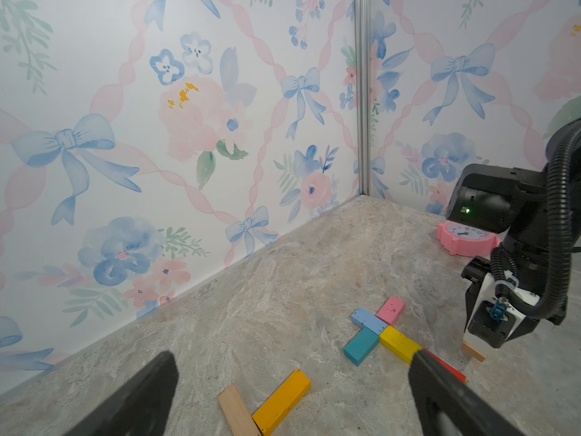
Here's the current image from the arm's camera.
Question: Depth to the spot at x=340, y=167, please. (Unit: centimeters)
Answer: 89.8

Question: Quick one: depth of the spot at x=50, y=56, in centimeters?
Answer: 41.4

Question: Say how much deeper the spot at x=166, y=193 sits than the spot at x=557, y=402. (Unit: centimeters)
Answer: 26.5

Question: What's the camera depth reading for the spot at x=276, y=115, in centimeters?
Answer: 69.1

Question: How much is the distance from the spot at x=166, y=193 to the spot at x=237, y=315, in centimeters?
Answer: 30.5

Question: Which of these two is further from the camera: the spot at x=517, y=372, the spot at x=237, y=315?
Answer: spot at x=237, y=315

